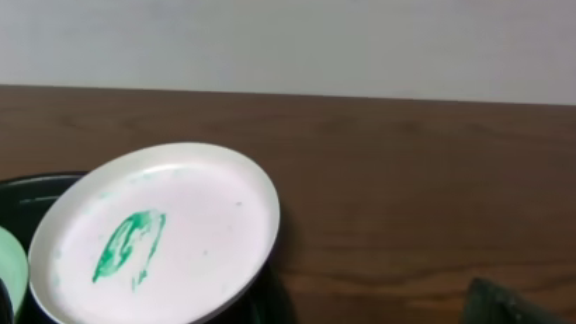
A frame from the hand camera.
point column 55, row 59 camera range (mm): 609
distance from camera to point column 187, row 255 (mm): 314
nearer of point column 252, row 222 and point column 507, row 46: point column 252, row 222
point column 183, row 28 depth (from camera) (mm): 576
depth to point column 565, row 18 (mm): 555
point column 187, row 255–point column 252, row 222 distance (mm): 52
